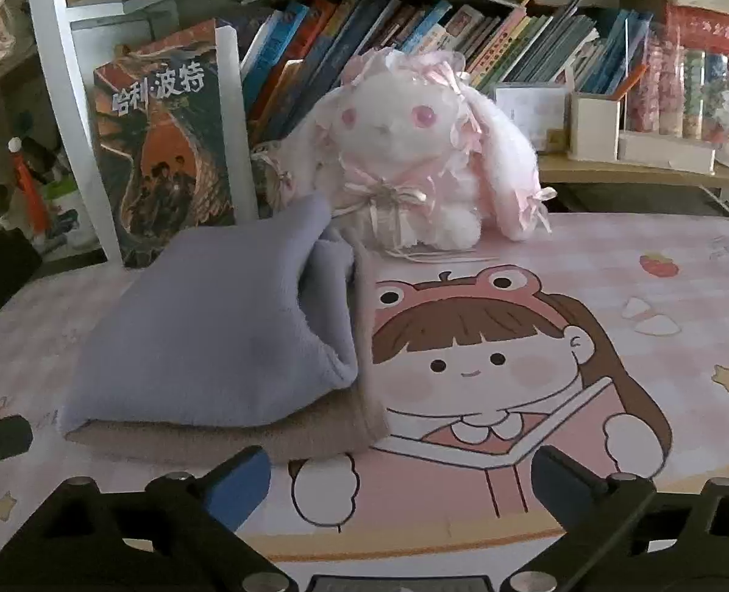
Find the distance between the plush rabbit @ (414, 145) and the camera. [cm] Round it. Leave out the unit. 34
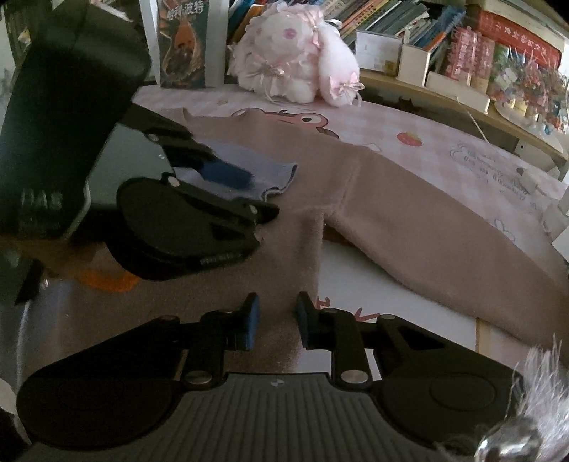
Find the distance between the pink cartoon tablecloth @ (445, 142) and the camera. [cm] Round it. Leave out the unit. 31
